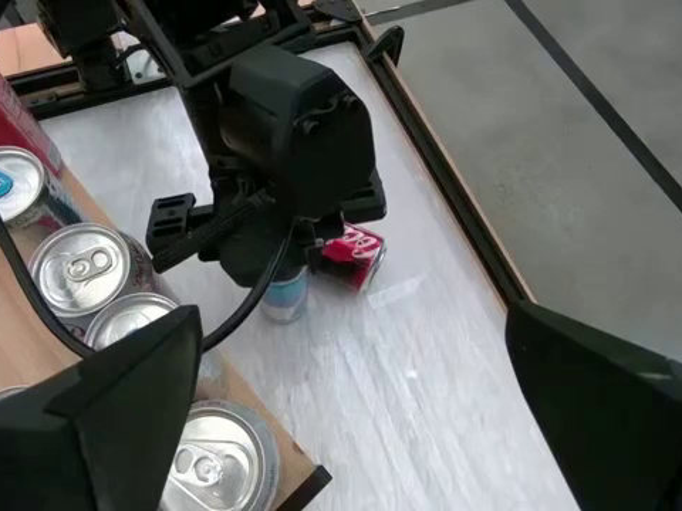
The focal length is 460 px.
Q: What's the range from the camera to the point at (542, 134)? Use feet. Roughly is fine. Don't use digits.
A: six feet
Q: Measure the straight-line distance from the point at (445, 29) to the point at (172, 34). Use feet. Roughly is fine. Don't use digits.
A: seven feet
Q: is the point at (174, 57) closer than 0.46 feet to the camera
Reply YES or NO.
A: NO
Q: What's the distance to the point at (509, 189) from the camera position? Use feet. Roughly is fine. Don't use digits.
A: five feet
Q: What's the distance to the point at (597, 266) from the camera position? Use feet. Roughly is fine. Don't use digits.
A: five feet
